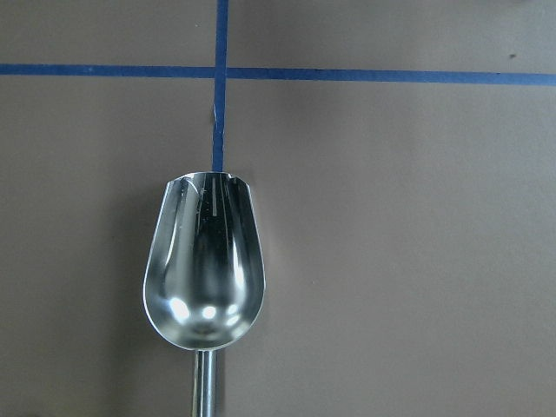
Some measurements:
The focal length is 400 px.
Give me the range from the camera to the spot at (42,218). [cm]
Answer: About 36.7 centimetres.
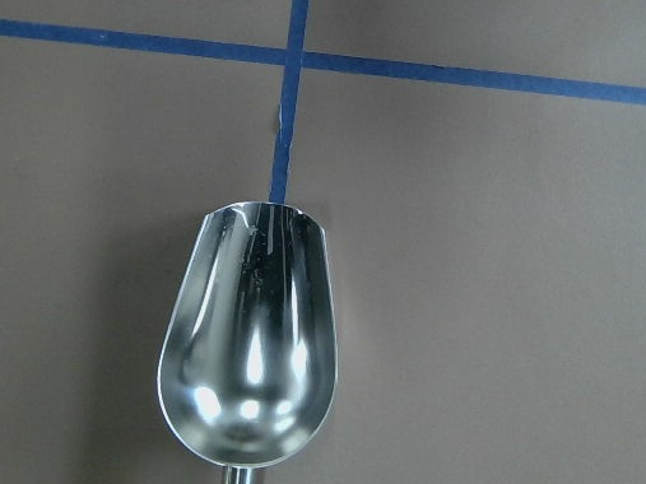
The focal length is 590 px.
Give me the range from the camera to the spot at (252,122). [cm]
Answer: About 36.3 centimetres.
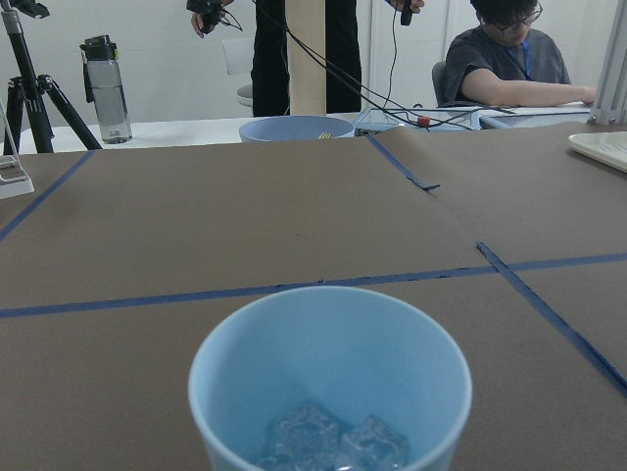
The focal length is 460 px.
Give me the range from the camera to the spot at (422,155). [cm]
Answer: About 59.8 centimetres.
